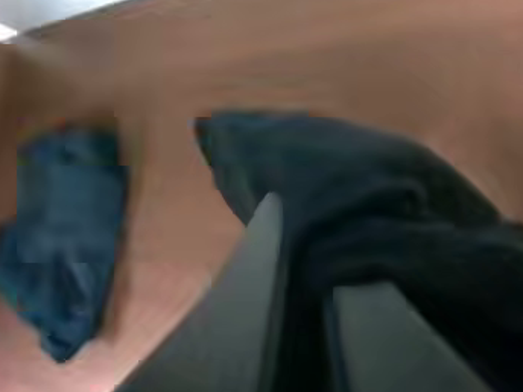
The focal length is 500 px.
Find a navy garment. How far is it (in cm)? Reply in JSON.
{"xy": [46, 266], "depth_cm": 74.2}
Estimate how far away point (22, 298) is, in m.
0.74
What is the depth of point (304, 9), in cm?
62.6
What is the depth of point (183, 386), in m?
0.05
